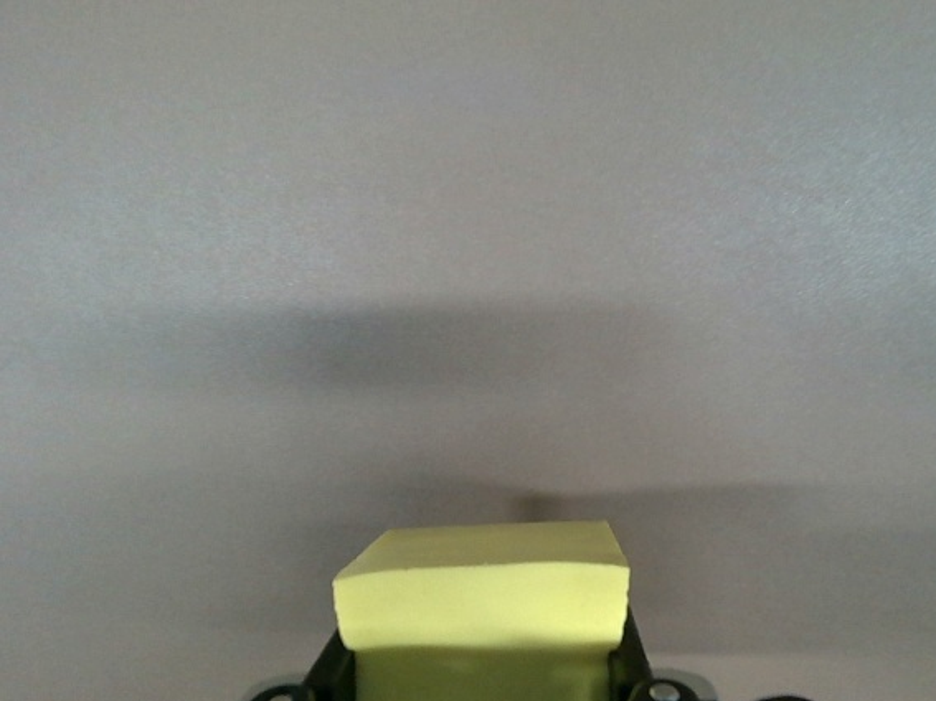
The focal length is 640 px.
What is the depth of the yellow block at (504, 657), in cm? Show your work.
True size ≈ 5.2 cm
Edges: (357, 657), (605, 657)
Size in the image = 605 − 357 = 248 px
Depth = focal length × true size / size in the image = 640 × 5.2 / 248 = 13.4 cm
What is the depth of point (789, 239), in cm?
20.2
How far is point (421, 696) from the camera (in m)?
0.131
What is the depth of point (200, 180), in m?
0.228
